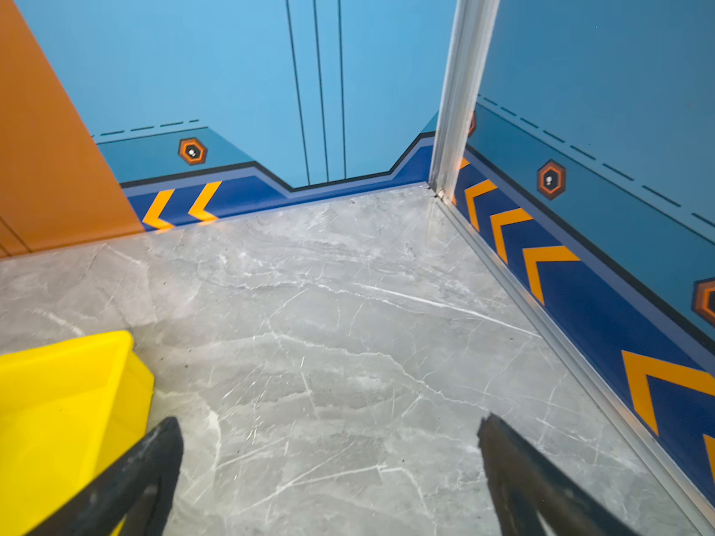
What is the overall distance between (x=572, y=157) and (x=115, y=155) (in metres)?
0.639

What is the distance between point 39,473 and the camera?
0.854 ft

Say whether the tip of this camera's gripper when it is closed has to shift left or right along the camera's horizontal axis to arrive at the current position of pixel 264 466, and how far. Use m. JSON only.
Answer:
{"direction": "left", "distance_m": 0.077}

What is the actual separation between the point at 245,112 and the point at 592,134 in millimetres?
454

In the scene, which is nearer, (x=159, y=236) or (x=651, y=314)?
(x=651, y=314)

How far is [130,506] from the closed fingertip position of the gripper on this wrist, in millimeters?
52

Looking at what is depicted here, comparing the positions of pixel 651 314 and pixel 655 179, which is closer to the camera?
pixel 655 179

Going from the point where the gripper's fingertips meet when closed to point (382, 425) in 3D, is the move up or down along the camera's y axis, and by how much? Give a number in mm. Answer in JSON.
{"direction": "down", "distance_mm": 95}

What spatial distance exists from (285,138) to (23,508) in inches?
20.05

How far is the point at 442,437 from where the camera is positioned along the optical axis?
29.4 cm

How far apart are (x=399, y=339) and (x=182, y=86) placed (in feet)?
1.477

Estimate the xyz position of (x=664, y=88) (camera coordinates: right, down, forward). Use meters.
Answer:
(0.259, -0.144, 0.277)

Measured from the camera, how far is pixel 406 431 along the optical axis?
0.972 feet

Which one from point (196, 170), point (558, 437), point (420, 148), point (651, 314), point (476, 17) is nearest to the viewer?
point (558, 437)

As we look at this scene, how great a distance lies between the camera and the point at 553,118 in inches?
14.90

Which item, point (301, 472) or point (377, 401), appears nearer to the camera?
point (301, 472)

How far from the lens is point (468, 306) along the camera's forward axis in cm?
39.6

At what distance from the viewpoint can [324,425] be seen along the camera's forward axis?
0.299m

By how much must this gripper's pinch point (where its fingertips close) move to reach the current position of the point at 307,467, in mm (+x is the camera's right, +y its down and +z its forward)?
(-37, 121, 178)

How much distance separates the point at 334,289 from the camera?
41.5 centimetres

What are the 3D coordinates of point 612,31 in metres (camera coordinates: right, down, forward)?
(0.241, -0.211, 0.303)

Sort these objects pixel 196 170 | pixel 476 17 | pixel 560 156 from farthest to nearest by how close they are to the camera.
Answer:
pixel 196 170 > pixel 476 17 > pixel 560 156

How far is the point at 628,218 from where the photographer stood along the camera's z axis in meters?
0.325

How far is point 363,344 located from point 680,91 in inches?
13.81

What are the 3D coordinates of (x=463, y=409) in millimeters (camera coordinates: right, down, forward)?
(102, 130, 311)

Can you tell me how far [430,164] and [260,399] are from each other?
19.93 inches

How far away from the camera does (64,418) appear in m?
0.292
